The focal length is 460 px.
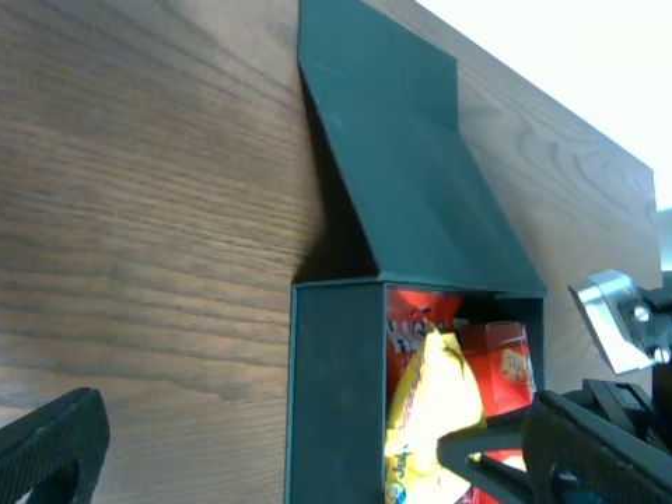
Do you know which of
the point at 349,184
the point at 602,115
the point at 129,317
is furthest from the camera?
the point at 602,115

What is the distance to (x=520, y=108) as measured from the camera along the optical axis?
1.858 ft

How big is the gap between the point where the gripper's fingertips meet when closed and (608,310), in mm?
166

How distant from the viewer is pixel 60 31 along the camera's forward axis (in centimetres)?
22.5

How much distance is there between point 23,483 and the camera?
68 mm

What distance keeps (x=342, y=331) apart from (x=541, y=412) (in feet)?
0.604

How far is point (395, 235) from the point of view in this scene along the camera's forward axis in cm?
27.9

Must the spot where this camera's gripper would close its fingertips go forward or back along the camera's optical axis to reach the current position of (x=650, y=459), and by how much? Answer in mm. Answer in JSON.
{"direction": "back", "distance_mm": 27}

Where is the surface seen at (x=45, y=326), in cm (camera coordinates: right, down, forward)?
(-13.9, 3.6, 20.9)

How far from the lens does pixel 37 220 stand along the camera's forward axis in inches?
8.30

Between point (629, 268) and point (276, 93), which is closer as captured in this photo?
point (276, 93)

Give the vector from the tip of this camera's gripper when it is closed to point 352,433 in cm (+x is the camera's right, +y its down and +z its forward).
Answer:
(1.5, 6.7, 15.8)

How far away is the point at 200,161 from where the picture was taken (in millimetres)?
272

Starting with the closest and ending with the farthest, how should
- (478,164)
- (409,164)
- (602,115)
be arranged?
(409,164) → (478,164) → (602,115)

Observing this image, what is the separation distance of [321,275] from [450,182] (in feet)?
0.449

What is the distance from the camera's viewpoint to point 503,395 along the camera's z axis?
32.3 cm

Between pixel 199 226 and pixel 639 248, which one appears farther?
pixel 639 248

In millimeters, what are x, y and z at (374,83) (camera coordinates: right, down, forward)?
(31, -141, 381)

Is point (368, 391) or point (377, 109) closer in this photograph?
point (368, 391)

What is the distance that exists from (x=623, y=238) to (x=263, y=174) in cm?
70.7

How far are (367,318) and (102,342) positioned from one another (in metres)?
0.141

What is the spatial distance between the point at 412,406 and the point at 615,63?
1.793ft

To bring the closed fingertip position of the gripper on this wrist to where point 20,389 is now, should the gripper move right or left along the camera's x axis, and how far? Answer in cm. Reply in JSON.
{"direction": "left", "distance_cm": 13.9}

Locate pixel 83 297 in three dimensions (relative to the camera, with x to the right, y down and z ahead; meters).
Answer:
(-0.128, 0.023, 0.222)

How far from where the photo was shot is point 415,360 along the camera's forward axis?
261 millimetres

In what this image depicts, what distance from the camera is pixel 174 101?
0.867 ft

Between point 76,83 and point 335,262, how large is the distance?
0.198 m
